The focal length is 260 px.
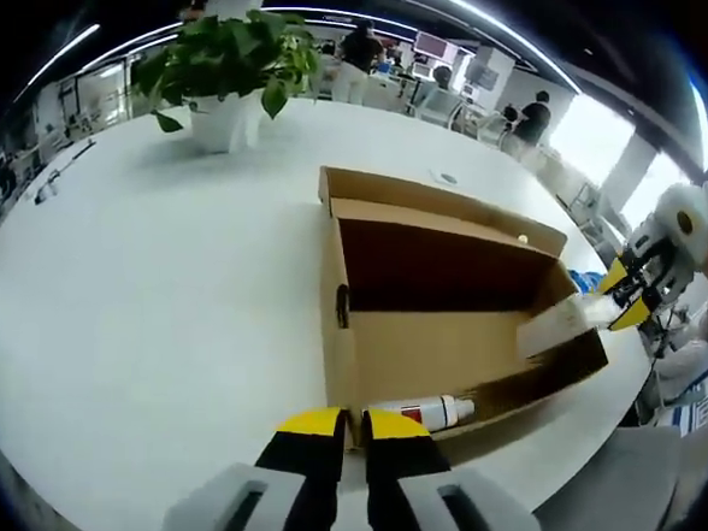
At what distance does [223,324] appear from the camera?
20.3 centimetres

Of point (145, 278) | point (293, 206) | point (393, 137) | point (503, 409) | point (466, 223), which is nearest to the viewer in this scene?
point (503, 409)

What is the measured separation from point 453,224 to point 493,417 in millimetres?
255

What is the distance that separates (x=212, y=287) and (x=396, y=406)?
20.1 centimetres

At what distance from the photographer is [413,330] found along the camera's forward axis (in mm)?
221

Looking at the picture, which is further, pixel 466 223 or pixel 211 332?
pixel 466 223

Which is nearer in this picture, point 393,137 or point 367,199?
point 367,199

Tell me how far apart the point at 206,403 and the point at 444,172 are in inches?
24.01

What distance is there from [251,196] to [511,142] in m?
3.480

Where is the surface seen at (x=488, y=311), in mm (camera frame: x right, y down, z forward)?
(161, 52, 271)

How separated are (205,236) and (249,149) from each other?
0.851 ft

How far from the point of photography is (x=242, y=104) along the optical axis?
34.9cm

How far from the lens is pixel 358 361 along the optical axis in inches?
7.46

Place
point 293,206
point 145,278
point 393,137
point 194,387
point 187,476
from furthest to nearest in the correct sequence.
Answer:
point 393,137
point 293,206
point 145,278
point 194,387
point 187,476

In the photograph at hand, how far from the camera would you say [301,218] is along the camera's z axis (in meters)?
0.318

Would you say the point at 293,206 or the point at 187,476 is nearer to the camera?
the point at 187,476

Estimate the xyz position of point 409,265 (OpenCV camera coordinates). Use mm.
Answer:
(48, 0, 215)

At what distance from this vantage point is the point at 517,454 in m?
0.162

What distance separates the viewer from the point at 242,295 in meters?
0.227

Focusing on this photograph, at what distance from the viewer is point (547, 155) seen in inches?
122.72

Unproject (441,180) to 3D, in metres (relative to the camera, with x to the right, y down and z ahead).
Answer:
(0.187, -0.188, 0.506)

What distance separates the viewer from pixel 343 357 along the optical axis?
11.6cm

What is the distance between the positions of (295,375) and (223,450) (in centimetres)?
8.9
